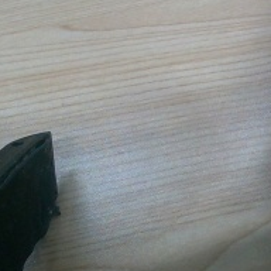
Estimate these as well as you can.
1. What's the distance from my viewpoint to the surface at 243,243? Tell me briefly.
It's 12.6 centimeters away.
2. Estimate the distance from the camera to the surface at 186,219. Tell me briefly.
Maybe 13.1 centimeters.
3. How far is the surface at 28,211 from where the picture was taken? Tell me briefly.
Looks like 8.5 centimeters.
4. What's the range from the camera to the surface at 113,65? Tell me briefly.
Maybe 16.6 centimeters.
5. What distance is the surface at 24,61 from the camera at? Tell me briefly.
17.0 centimeters or so.
